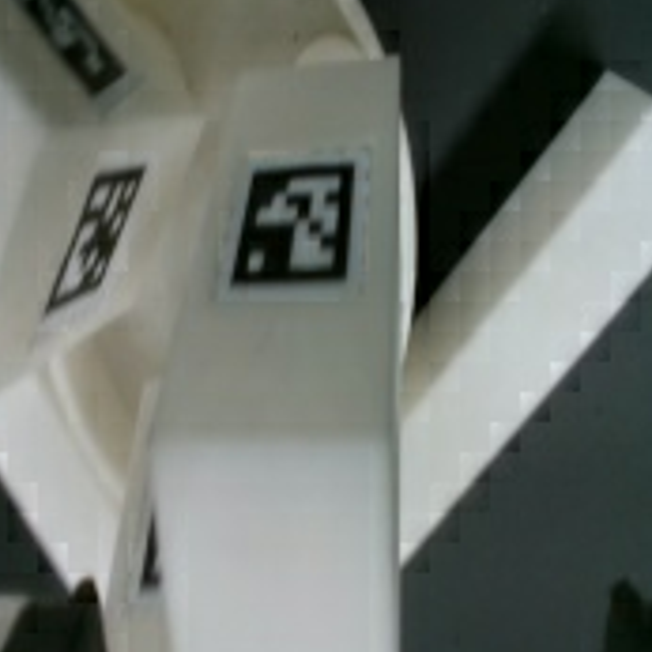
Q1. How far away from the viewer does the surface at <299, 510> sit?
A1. 0.08 m.

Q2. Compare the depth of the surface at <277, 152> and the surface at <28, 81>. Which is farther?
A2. The surface at <277, 152>.

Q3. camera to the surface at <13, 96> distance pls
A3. 0.09 m.

